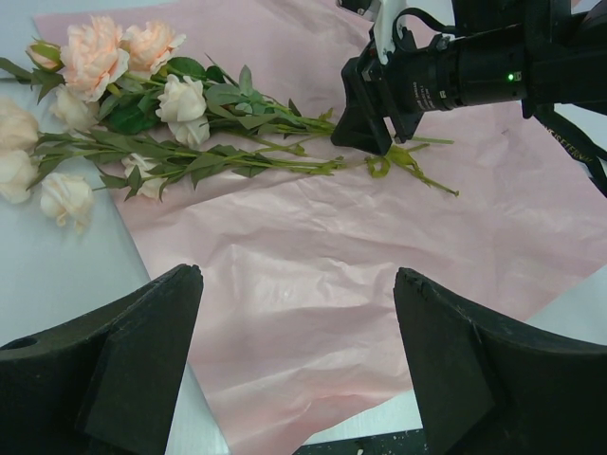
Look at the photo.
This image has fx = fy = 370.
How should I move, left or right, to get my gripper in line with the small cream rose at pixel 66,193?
Left
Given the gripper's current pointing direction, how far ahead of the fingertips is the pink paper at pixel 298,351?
Approx. 1.9 inches
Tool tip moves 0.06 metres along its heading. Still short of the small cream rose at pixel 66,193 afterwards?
Yes
